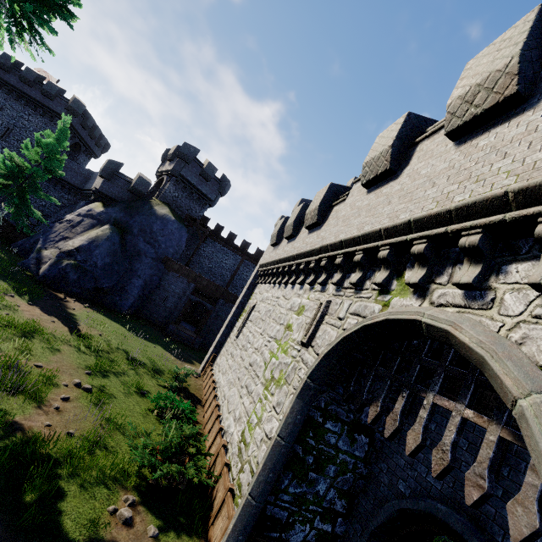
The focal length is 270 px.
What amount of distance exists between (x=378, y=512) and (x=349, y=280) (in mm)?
5141

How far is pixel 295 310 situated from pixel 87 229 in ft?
69.7

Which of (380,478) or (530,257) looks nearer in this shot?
(530,257)

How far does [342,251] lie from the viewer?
25.8 feet

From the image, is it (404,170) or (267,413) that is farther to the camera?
(267,413)

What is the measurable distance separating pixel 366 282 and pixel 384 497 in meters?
4.94

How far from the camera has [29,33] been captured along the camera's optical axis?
48.3ft

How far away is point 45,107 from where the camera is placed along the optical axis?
32344 millimetres

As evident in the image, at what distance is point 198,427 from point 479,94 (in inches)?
442

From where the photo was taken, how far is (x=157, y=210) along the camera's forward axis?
1032 inches

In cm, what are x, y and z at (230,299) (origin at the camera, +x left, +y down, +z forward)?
(393, 277, 2648)

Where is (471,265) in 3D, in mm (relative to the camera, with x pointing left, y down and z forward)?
(-3066, -84, 4148)

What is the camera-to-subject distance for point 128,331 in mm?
18234

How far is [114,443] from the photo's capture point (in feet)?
26.4

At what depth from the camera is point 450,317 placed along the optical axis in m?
3.93

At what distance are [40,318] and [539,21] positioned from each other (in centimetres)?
1955

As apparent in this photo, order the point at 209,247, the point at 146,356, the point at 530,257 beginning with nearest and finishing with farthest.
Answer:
the point at 530,257 < the point at 146,356 < the point at 209,247

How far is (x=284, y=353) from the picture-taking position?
877cm

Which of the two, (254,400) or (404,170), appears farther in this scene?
(254,400)

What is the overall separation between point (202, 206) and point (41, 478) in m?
28.6

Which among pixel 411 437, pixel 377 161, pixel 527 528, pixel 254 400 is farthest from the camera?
pixel 254 400

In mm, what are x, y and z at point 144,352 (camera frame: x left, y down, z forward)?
(7475, 4825, 16000)

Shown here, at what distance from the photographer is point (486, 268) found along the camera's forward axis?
3992 millimetres
